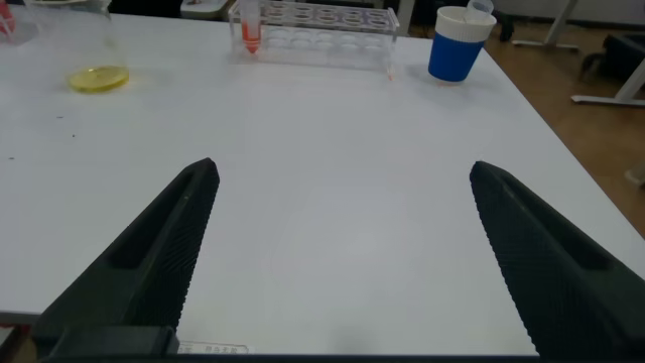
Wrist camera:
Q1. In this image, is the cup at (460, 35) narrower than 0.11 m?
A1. Yes

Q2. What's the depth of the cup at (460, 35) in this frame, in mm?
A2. About 433 mm

